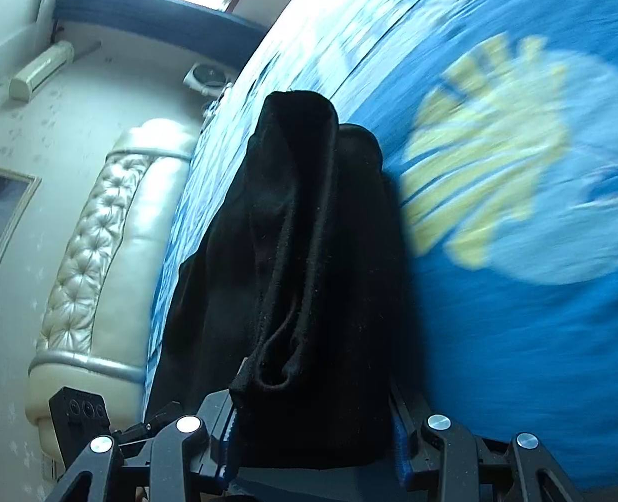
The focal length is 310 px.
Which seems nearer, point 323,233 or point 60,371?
point 323,233

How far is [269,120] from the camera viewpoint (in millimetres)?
136

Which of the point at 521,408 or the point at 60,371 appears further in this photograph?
the point at 60,371

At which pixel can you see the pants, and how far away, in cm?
[306, 262], 11.2 cm

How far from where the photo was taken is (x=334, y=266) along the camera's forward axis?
0.111 m

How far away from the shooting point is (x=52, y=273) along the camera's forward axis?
1.212 meters

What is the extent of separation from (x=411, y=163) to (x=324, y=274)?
0.256 feet

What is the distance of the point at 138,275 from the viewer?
1200 millimetres

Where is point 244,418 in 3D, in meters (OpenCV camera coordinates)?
(-0.022, 0.055, 0.090)

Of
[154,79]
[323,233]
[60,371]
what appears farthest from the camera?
[154,79]

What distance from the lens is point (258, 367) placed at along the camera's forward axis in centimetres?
9.4

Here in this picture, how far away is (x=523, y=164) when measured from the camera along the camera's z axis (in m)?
0.088

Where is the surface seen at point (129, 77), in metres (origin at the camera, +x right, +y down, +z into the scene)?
(-1.674, -1.694, 2.176)

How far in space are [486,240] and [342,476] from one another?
0.124m

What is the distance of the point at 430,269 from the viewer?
11.7 centimetres

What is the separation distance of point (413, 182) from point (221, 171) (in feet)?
1.968

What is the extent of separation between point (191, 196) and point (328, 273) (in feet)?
3.879

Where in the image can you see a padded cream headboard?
(110, 262)

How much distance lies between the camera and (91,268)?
3.764 feet
